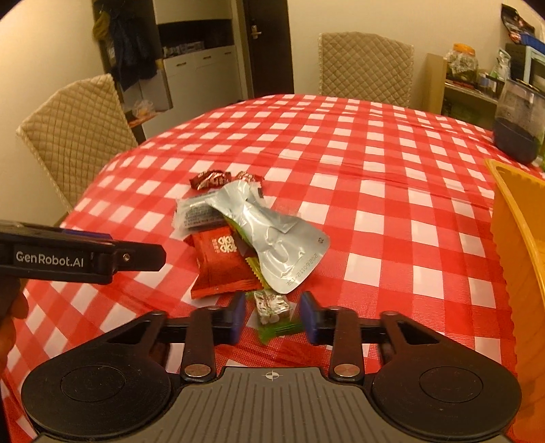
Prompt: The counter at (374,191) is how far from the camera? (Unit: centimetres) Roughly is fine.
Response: 26

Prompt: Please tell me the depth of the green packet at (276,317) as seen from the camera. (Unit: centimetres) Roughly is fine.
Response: 15

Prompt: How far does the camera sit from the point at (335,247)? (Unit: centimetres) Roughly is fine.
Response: 21

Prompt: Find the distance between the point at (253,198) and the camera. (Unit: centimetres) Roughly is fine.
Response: 21

